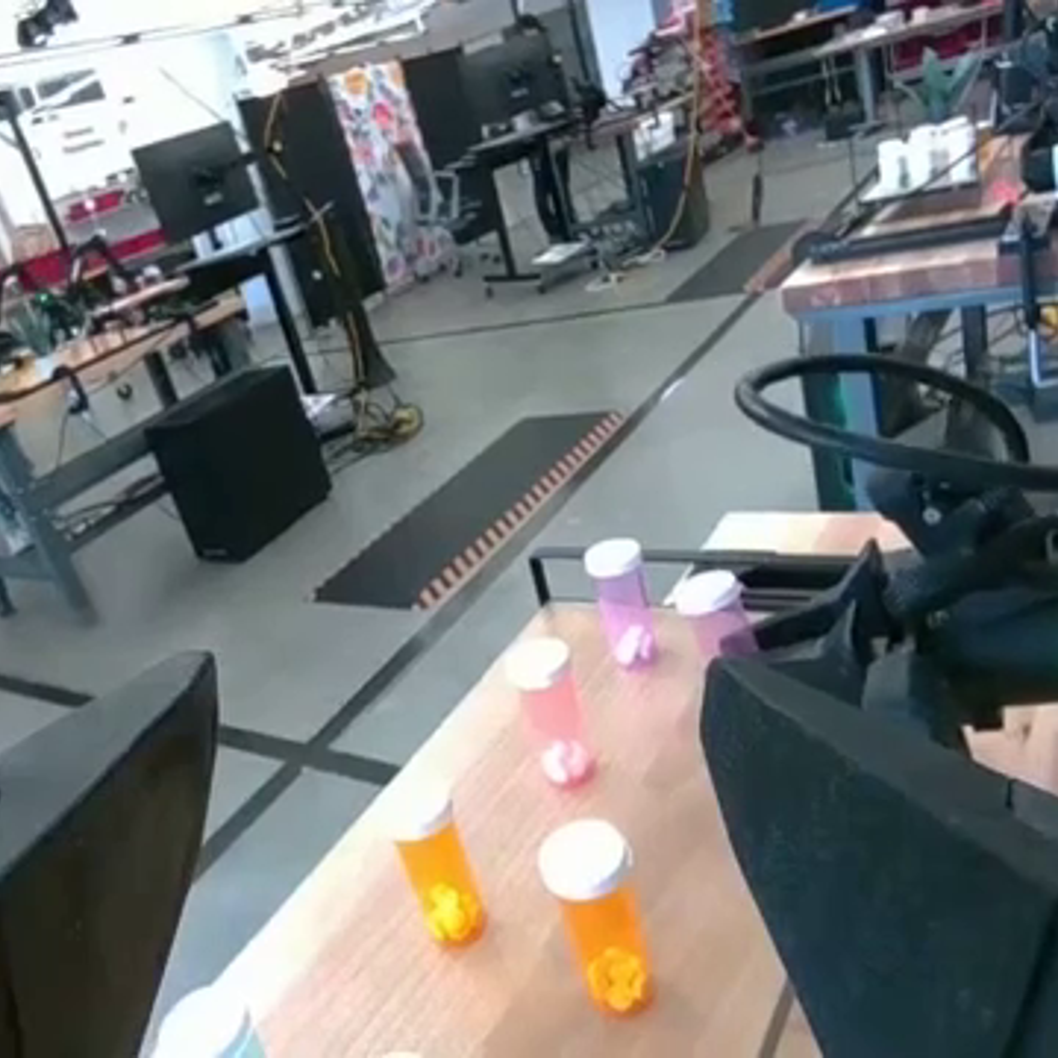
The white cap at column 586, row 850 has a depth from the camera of 29.6cm.
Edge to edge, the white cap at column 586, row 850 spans 2.8cm.
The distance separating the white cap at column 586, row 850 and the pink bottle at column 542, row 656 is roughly 11.9cm.
